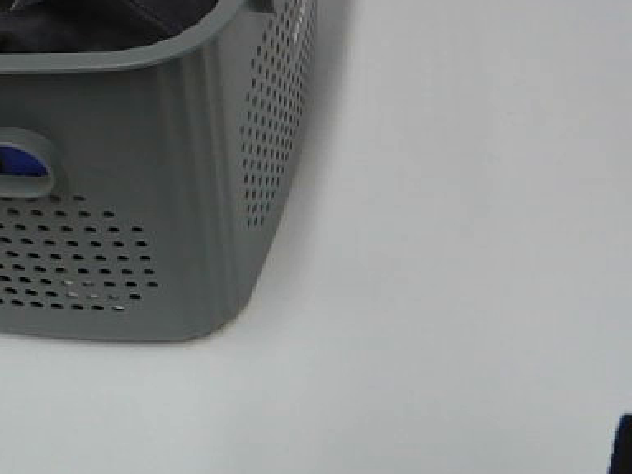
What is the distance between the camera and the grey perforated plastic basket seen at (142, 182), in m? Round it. 0.34 m
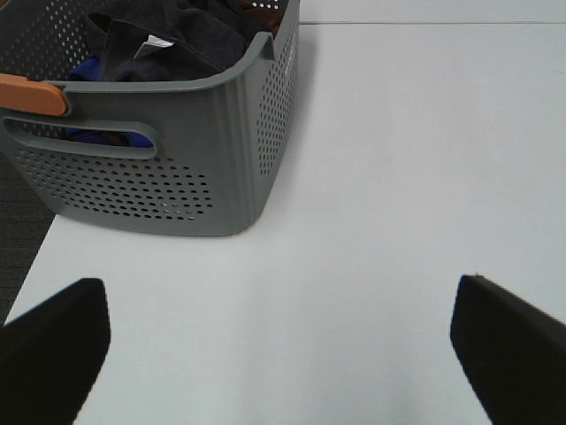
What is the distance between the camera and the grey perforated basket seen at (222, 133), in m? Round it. 0.33 m
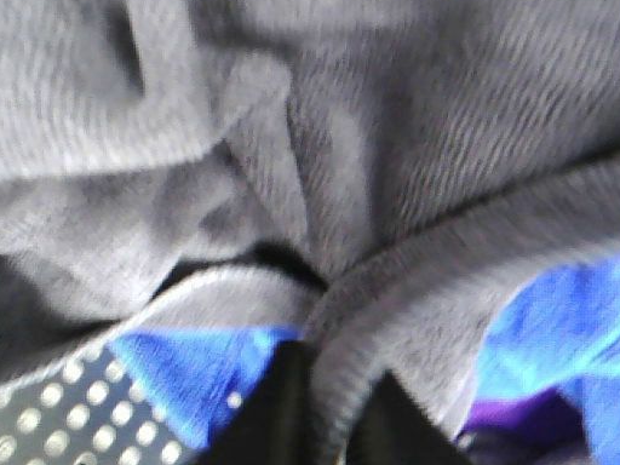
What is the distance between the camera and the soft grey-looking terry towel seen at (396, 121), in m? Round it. 0.11 m
